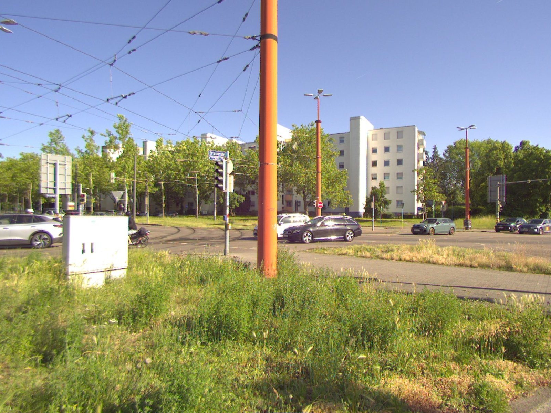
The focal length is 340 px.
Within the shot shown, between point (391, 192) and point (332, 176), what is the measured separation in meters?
20.8

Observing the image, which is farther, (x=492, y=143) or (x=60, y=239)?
(x=492, y=143)

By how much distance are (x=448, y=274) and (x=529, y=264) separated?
310cm

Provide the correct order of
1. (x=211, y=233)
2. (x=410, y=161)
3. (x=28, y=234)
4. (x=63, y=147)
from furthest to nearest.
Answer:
(x=410, y=161)
(x=63, y=147)
(x=211, y=233)
(x=28, y=234)

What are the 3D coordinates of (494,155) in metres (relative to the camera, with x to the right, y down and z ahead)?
(48.18, -10.79, 72.98)

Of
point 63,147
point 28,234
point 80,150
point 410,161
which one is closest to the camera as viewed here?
point 28,234

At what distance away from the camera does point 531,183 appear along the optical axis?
200 feet

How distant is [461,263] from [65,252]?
10425 mm

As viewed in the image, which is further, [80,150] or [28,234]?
[80,150]

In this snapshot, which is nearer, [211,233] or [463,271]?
[463,271]

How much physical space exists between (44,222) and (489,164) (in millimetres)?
83054

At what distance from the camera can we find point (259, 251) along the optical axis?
7611mm

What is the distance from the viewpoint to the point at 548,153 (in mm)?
54148

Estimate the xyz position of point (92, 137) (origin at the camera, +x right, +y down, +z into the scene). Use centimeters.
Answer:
(-2725, -994, 5161)

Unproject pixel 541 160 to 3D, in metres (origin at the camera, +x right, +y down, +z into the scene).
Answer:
(45.41, -7.51, 56.42)

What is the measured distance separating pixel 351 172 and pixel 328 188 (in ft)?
64.1

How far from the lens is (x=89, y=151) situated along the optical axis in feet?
168

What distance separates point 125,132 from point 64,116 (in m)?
34.5

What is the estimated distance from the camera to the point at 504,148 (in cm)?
7516

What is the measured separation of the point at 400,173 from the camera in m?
69.7

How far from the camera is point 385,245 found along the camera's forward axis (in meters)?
13.2

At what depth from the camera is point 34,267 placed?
619 centimetres

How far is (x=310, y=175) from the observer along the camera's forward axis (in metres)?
50.1
